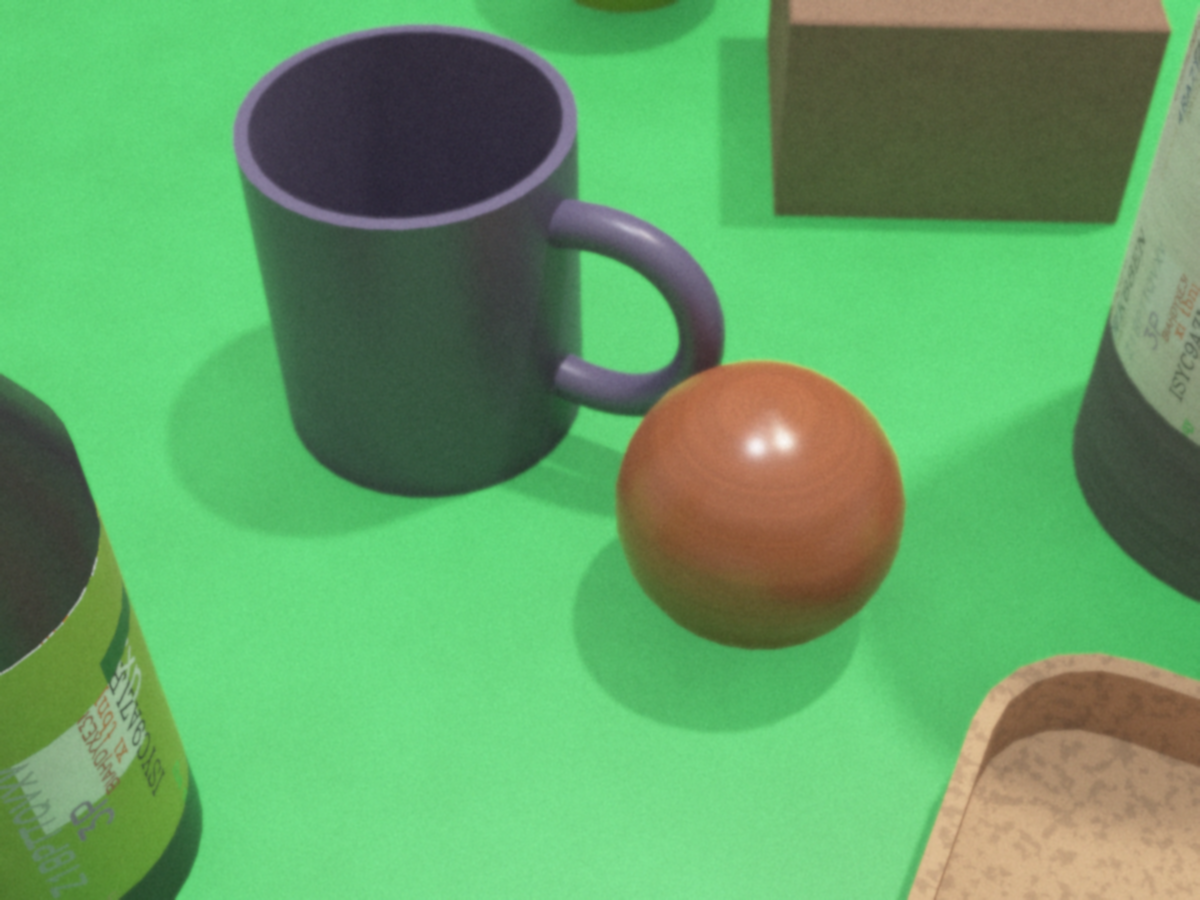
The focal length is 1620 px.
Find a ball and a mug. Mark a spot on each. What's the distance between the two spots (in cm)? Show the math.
Ball: at (760, 505), depth ≈ 29.1 cm
Mug: at (451, 297), depth ≈ 31.7 cm
Offset across the image ≈ 7.0 cm
Depth offset = 31.7 − 29.1 = 2.6 cm
Distance = √(offset across the image² + depth offset²) = √(7.0² + 2.6²) = 7.5 cm
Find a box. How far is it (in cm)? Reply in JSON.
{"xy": [960, 107], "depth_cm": 39.6}
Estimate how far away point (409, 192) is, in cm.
37.9
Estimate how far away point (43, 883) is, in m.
0.263
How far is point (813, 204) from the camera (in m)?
0.420
